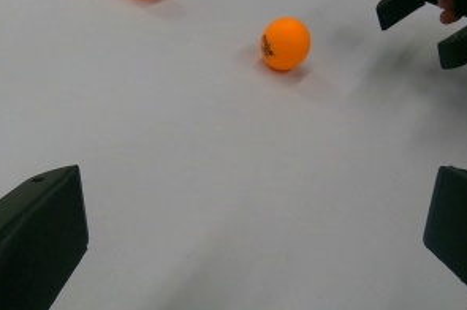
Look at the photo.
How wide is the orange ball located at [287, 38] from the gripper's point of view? Just about 0.037 metres.
